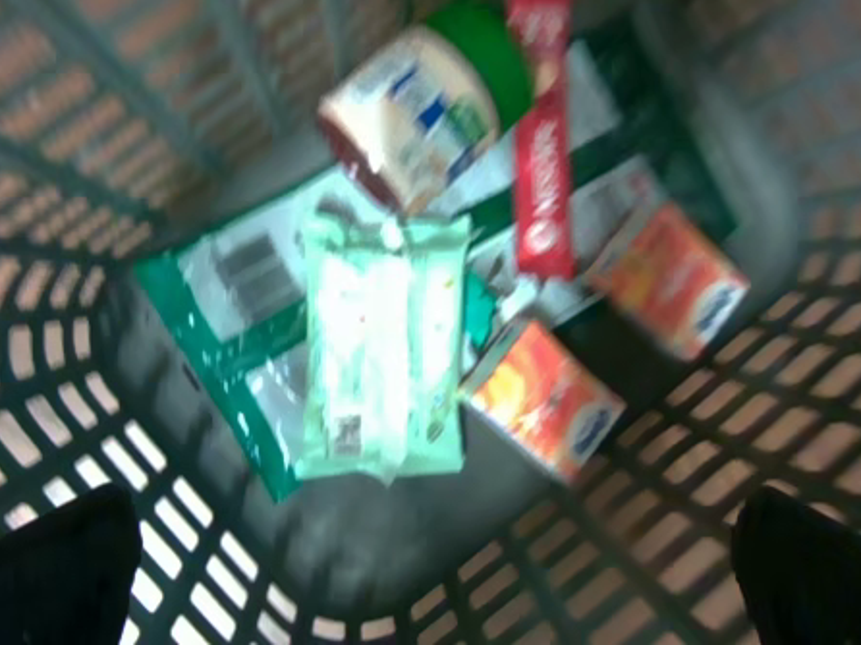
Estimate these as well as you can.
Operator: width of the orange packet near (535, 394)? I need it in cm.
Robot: 5.0 centimeters
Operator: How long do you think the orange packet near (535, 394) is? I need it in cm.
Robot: 7.5 centimeters
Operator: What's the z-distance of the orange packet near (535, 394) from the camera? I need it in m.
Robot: 0.312 meters
